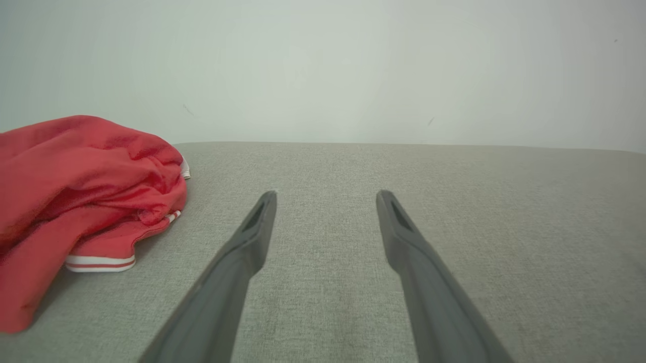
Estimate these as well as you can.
Operator: What's the depth to point (x=93, y=342)? (Unit: m)
Robot: approximately 0.163 meters
Operator: Is point (x=202, y=122) less than 0.8 meters from the camera?
Robot: yes
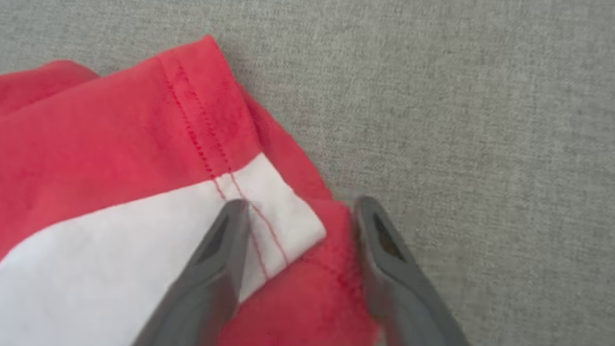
Operator: What's the depth to point (x=198, y=286)? (Unit: m)
Robot: approximately 0.078 meters
Operator: Is point (x=456, y=14) less than 0.23 meters from the camera?
Robot: yes
